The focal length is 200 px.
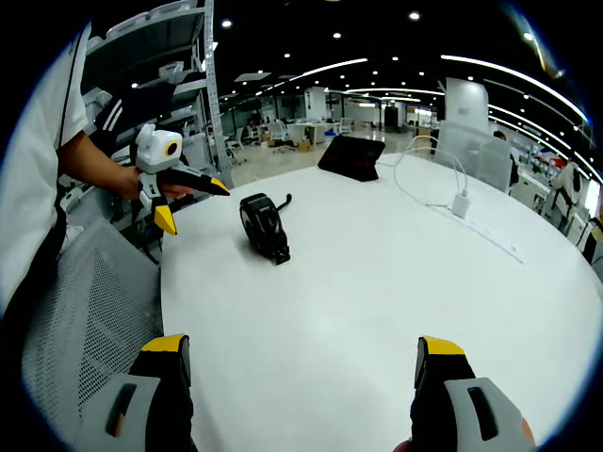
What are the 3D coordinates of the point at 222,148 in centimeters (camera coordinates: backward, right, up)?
(-91.0, -42.9, 48.2)

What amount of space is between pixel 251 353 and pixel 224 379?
4.2cm

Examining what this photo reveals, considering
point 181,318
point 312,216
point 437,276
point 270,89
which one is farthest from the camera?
point 270,89

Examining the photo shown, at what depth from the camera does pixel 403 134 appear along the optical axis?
14.735 feet

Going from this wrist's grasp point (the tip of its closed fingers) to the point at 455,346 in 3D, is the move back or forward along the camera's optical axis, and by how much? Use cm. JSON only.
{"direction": "back", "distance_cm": 5.1}

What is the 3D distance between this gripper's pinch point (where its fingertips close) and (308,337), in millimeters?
78

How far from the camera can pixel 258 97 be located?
4.94 meters

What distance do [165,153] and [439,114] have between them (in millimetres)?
6620

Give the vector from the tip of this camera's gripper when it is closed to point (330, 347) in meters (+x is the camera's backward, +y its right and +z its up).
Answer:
(-0.055, 0.022, -0.048)

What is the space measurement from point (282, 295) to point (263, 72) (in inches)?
230.49

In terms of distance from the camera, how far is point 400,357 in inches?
6.27

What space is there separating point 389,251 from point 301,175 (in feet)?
1.38

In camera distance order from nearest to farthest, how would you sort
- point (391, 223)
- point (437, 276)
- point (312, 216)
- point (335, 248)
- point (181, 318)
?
point (181, 318)
point (437, 276)
point (335, 248)
point (391, 223)
point (312, 216)

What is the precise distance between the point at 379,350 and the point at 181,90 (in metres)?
1.14

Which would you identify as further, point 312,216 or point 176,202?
point 176,202

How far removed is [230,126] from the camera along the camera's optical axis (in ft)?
16.46

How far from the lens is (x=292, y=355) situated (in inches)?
6.93

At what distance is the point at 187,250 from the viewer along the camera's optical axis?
0.34 m

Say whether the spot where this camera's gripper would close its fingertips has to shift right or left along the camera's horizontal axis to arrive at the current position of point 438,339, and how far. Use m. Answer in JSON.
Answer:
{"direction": "right", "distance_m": 0.073}

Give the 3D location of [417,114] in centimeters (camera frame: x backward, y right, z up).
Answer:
(-439.4, 340.3, 376.7)

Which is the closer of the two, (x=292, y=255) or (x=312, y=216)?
(x=292, y=255)

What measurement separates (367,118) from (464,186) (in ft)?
18.73

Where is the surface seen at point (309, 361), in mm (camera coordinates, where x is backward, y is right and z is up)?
(-170, 5, -119)

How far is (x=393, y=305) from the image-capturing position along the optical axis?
8.39 inches

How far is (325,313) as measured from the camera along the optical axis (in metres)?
0.22

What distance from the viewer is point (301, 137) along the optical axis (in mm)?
4039

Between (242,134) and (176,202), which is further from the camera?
(242,134)
